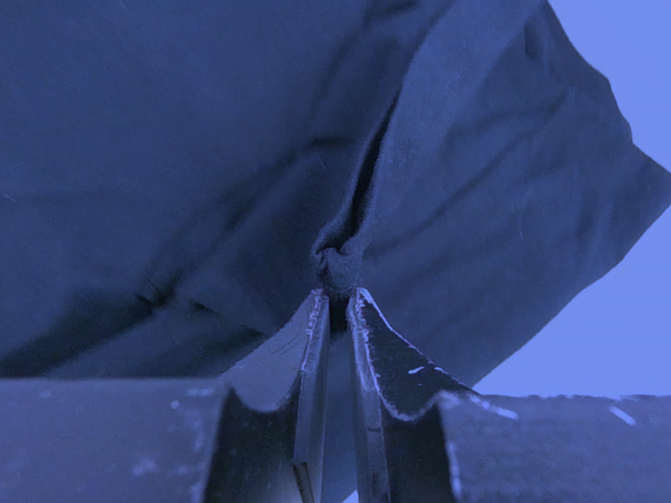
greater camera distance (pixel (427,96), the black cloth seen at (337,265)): Pixel (427,96)
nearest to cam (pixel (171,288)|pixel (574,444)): Pixel (574,444)
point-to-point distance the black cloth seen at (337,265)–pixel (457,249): 9.6cm
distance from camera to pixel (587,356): 25.9cm
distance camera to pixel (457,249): 22.5cm
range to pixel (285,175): 20.4cm
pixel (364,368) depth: 8.9cm
